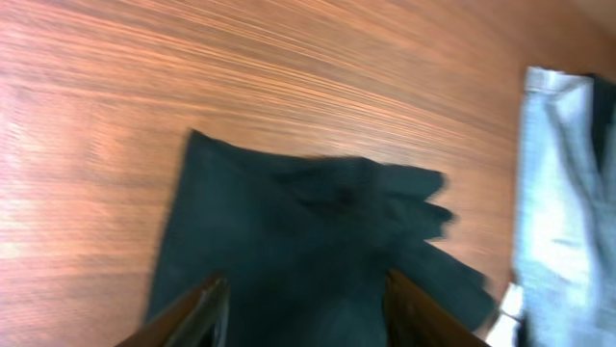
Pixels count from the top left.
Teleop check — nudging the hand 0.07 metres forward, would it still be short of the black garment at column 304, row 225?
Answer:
yes
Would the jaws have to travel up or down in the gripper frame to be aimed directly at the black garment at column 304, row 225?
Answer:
down
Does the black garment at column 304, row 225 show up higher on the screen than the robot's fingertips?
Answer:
yes
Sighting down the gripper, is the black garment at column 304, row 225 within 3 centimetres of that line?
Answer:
no
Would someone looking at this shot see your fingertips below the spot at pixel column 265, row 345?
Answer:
no
